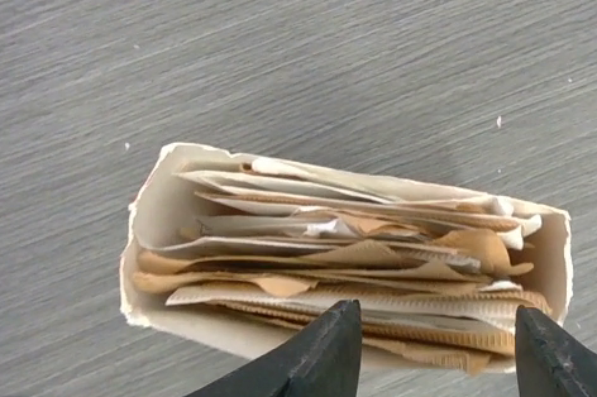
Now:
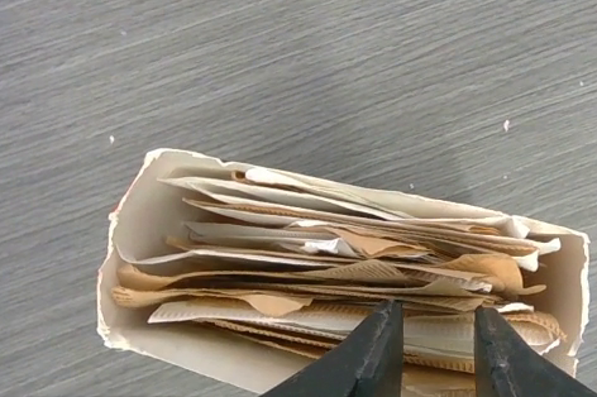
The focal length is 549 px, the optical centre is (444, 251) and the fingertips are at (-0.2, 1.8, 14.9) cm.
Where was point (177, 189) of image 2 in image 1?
[189, 183]
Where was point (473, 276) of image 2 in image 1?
[459, 251]
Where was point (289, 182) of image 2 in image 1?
[291, 172]
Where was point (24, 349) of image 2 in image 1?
[49, 345]
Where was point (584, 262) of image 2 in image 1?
[567, 238]
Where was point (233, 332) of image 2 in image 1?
[243, 313]
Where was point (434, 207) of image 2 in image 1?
[424, 191]
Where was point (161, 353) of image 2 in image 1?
[178, 329]
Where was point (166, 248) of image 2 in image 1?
[180, 239]
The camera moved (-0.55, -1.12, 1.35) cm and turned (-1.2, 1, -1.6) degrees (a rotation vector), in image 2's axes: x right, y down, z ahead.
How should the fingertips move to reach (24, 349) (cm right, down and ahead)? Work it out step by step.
In image 1: (49, 345)
Lens distortion: small
Corrected for the turn = (49, 345) rotated by (1.2, -1, 1.6) degrees = (33, 323)
Shift in y = 323 - 349 = -26 px
Pixels from centre = 323 - 251 = 72 px
Depth = (focal length * move down - pixels from centre * move ahead) / shift = (549 * (-1.12) - 72 * 1.35) / (-26) = (-614.88 - 97.2) / (-26) = -712.08 / (-26) = 27.4 cm
Right of the camera: about -21.3 cm
Down from the camera: about 5.0 cm
Offset = (right, down, depth) - fingertips = (-21.3, 5.0, 27.4) - (-0.2, 1.8, 14.9) = (-21.1, 3.2, 12.5) cm
If I closed now, would that point be between the fingertips? no
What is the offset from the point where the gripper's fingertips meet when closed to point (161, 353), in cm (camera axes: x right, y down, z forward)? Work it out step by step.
In image 1: (178, 329)
Lens distortion: small
Corrected for the turn = (178, 329) rotated by (1.2, -1, 1.6) degrees = (165, 310)
Shift in y = 310 - 353 = -43 px
Pixels from centre = 310 - 251 = 59 px
Depth = (focal length * move down - pixels from centre * move ahead) / shift = (549 * (-1.12) - 59 * 1.35) / (-43) = (-614.88 - 79.65) / (-43) = -694.53 / (-43) = 16.2 cm
Right of the camera = (x - centre x) * depth / focal length = (161 - 444) * 16.2 / 549 = -8.4 cm
Down from the camera = (y - centre y) * depth / focal length = (353 - 251) * 16.2 / 549 = 3.0 cm
Offset = (right, down, depth) - fingertips = (-8.4, 3.0, 16.2) - (-0.2, 1.8, 14.9) = (-8.2, 1.2, 1.3) cm
If I closed now, would that point be between the fingertips? no
